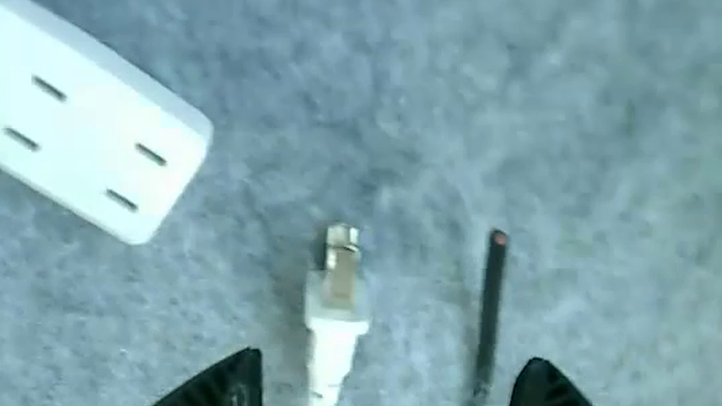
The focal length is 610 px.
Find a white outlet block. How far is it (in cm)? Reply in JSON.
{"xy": [62, 116], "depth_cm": 12.0}
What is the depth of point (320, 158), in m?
0.143
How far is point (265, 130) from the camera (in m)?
0.141
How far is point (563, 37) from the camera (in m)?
0.129
